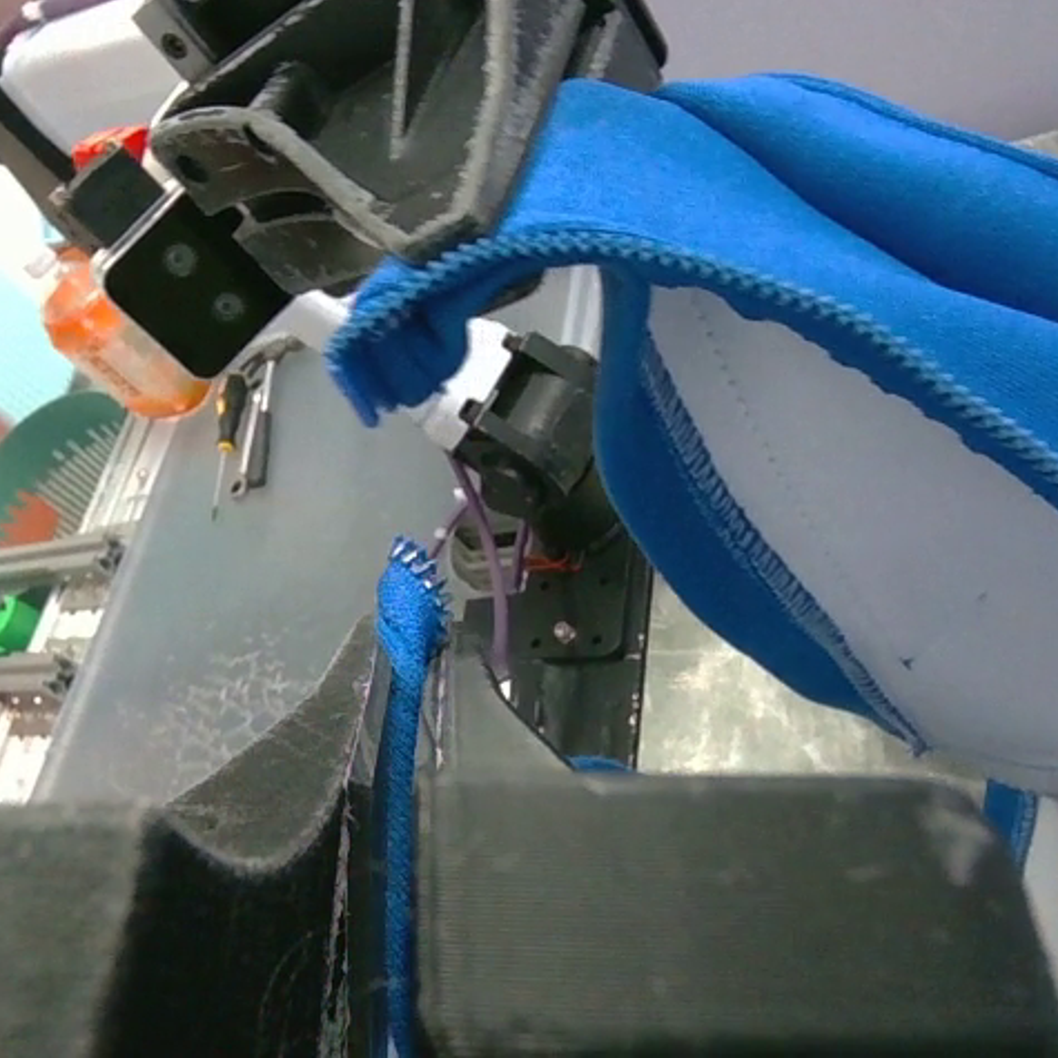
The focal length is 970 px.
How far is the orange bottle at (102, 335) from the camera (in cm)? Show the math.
Actual span ≈ 15.9 cm
Opposite edges: (54, 286), (180, 415)
Span in pixels = √((180 − 54)² + (415 − 286)²) = 180 px
Distance = focal length × actual span / span in pixels = 970 × 15.9 / 180 = 85.7 cm
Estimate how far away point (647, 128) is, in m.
0.146
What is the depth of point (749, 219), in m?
0.135
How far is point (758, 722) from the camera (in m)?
0.514
